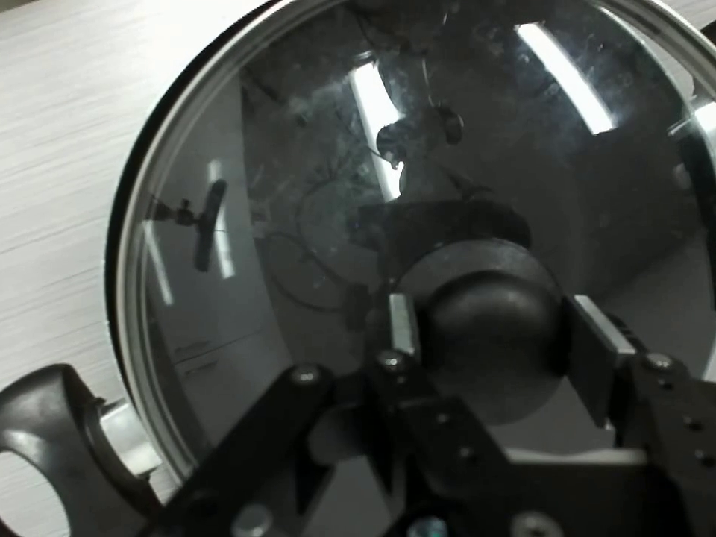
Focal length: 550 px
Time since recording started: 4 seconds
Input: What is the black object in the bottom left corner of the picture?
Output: It is a black looped handle on the side of a pot or pan.
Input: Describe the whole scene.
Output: A robot gripper is positioned around the black knob of a glass lid with a metal rim. The lid sits on cookware with dark handles on a pale, streaky surface. Ceiling lights and parts of the room are reflected in the glass.
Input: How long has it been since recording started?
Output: It has been 4 seconds since recording started.
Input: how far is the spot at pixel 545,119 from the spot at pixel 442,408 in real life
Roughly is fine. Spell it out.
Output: Five inches
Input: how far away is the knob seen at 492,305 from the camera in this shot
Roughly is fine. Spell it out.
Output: Six inches
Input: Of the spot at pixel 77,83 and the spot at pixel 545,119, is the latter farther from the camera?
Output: Nope
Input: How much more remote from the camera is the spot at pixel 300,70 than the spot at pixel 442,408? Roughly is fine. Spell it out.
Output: Four inches
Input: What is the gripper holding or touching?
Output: The black knob of a lid
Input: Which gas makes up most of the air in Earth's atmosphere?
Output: Nitrogen makes up most of the air in Earth's atmosphere.
